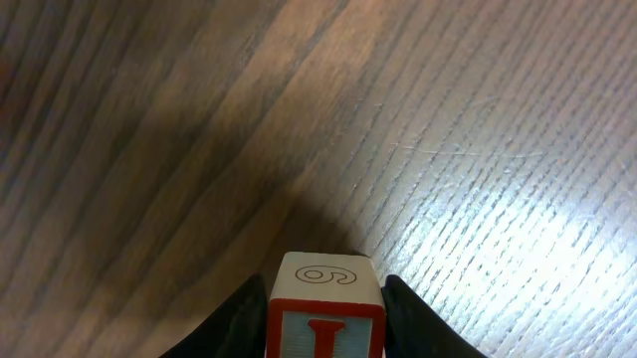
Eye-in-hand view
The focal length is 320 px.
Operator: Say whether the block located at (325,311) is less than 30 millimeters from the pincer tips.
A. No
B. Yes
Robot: B. Yes
